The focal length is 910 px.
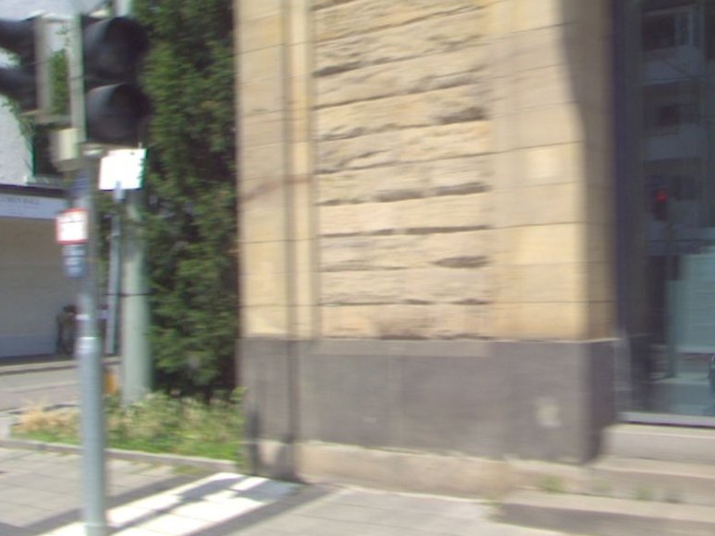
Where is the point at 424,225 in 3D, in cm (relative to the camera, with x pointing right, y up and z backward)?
(47, 28, -630)

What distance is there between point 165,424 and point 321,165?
299 centimetres

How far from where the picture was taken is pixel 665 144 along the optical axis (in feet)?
33.0

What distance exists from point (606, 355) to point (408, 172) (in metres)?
1.85

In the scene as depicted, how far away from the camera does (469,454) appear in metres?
5.96

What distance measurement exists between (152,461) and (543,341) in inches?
148

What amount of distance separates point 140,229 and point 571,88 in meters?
5.22

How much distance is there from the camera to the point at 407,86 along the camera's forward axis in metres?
6.43

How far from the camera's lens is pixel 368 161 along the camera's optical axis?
660 cm

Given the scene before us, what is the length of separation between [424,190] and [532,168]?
2.88 feet

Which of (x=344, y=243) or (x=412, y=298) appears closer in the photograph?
(x=412, y=298)

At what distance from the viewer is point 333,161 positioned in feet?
22.4

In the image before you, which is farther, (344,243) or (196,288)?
(196,288)

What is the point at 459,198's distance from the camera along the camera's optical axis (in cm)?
613

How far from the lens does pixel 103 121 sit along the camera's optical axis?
5.58m

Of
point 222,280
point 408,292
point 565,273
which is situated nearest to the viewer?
point 565,273

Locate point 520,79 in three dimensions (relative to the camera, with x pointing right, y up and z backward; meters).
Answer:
(1.04, 1.15, -5.75)

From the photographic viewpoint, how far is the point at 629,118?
233 inches

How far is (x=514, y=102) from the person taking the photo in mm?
5749

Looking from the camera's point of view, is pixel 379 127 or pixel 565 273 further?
pixel 379 127

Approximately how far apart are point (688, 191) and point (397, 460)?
5155 mm

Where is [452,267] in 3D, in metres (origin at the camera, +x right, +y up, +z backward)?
(0.66, 0.00, -6.15)

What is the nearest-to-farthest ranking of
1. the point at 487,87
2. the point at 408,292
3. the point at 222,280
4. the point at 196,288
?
the point at 487,87 < the point at 408,292 < the point at 222,280 < the point at 196,288
